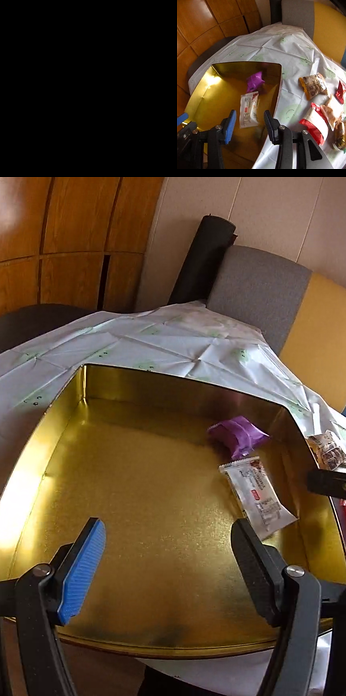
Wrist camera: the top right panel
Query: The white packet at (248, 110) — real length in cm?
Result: 7.9 cm
